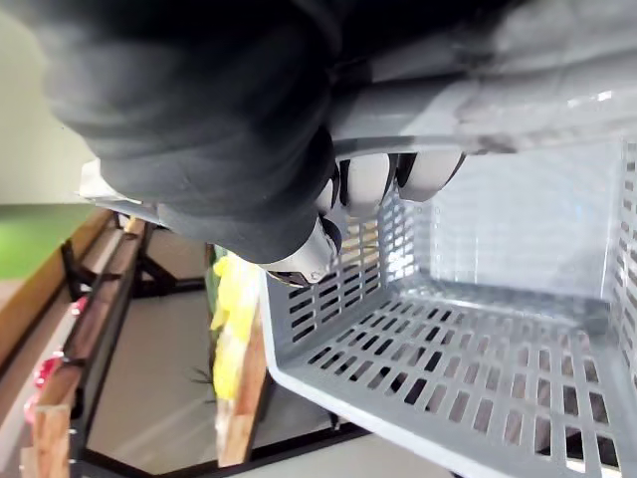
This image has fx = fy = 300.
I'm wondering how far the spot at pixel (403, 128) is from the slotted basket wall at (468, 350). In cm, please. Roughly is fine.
26 cm
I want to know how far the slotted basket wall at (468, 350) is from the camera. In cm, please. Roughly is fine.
27 cm
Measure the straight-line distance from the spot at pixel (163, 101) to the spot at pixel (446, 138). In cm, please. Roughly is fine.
6 cm
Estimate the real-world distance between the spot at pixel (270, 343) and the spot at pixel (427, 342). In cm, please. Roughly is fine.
15 cm
